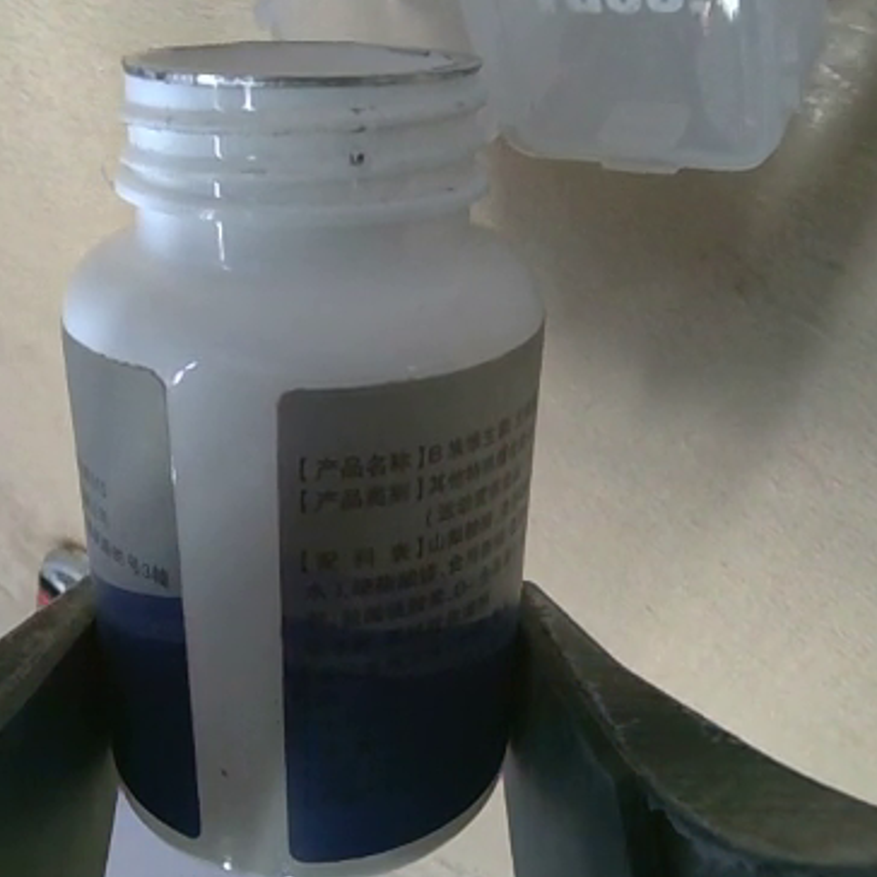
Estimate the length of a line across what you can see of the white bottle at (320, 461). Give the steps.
True size ≈ 4.6 cm
Edge pixels: (78, 461), (533, 461)
Size in pixels = 533 - 78 = 455 px
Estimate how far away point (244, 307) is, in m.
0.090
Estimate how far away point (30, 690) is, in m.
0.097
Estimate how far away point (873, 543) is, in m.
0.156
